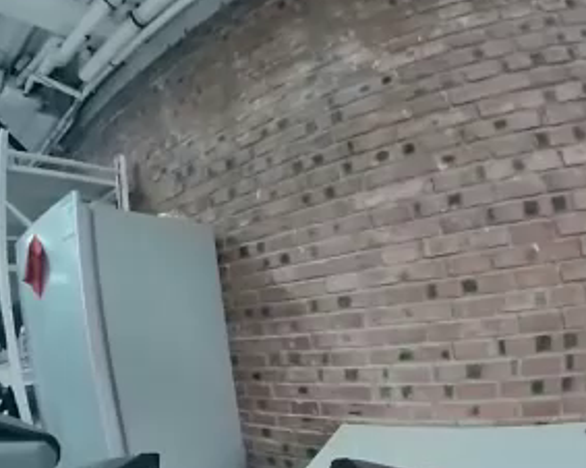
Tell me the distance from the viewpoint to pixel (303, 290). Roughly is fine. 101 centimetres
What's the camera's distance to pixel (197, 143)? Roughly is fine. 130 centimetres
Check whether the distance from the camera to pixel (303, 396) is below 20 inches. no
